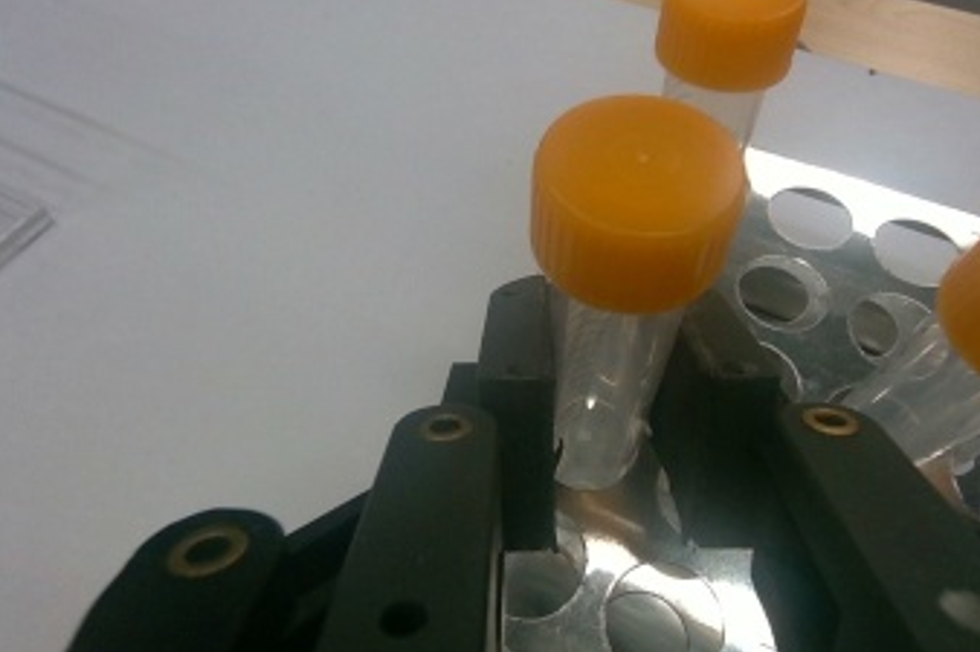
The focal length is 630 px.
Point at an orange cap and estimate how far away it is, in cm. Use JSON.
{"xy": [729, 27], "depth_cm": 8.7}
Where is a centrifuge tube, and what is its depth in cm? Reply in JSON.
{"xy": [639, 186], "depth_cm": 5.4}
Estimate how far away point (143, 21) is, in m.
0.30
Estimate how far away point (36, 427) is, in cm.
19.3
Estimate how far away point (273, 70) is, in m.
0.28
